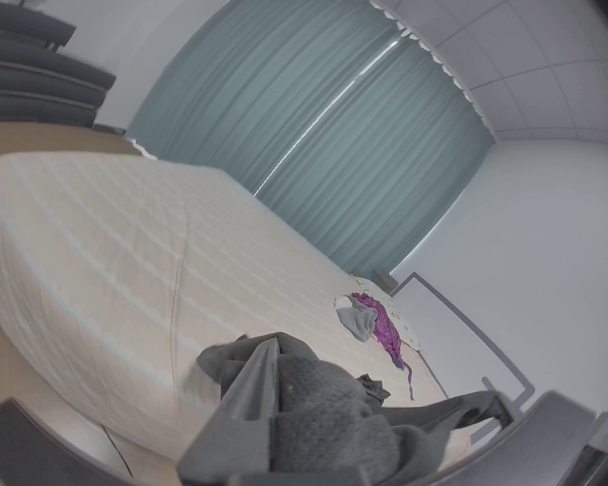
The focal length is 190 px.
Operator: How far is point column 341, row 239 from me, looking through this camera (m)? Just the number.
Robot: 2.00
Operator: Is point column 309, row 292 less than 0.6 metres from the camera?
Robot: no
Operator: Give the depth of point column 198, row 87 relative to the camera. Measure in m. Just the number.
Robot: 1.39
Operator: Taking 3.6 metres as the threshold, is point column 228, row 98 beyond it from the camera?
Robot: no
